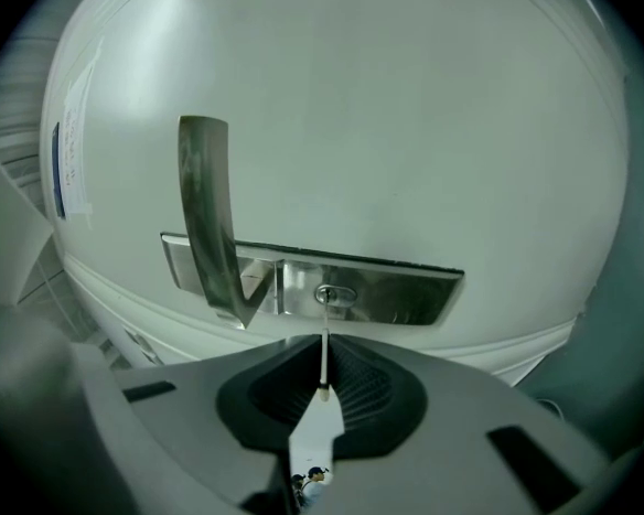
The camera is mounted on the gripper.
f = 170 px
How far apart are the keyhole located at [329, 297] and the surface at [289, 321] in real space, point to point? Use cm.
6.6cm.
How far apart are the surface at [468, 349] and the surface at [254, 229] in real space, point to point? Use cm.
34.5cm.
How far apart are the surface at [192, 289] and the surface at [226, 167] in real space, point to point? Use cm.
15.8cm.
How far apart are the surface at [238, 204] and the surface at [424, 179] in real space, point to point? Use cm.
14.8cm.
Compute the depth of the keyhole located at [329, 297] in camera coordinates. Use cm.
14.8cm.
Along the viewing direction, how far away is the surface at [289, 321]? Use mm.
181mm.
